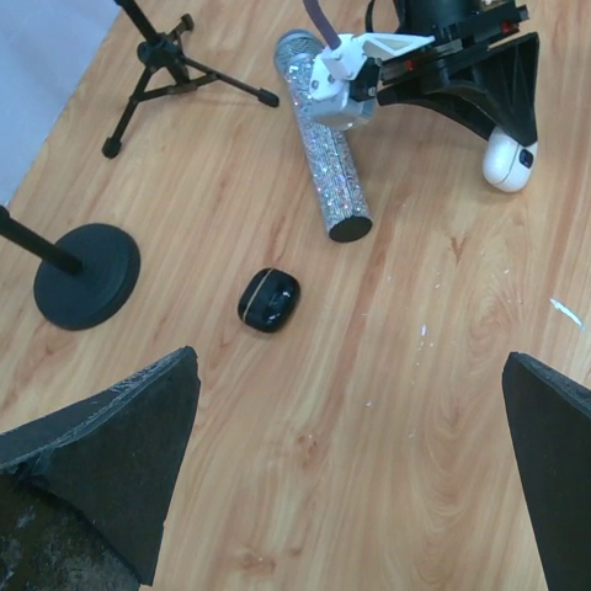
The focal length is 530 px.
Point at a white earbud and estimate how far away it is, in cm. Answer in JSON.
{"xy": [507, 156], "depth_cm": 41.0}
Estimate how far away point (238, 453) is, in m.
0.415
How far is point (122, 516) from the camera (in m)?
0.101
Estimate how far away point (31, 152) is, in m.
0.606
